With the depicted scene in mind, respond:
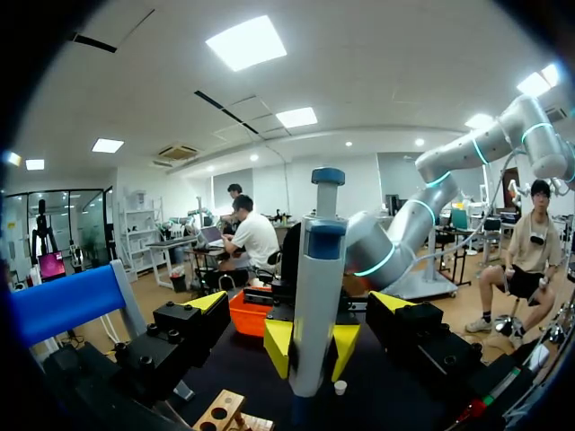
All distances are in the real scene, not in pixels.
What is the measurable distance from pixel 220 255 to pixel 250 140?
2.854m

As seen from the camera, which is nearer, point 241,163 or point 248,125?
point 248,125

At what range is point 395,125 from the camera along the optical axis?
3.073 m

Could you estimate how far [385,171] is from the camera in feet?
15.855

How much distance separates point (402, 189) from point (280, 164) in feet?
11.860

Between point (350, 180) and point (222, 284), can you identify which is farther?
point (350, 180)

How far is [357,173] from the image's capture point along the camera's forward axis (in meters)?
4.967

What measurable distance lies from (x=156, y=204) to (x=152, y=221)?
534 mm

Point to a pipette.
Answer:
(316, 295)

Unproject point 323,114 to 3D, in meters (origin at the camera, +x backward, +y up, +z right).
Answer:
(-2.796, 1.836, 0.471)

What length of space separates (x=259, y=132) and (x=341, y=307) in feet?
12.340

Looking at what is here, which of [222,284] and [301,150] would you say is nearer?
[222,284]

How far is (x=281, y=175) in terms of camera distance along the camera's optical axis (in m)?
5.492

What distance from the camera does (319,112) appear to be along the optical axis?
2.724 meters

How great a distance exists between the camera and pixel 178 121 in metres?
2.236

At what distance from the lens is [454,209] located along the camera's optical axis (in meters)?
1.873

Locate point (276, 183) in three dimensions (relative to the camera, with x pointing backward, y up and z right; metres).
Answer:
(-5.556, 1.198, -0.577)

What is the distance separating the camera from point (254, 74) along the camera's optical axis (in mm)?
1590
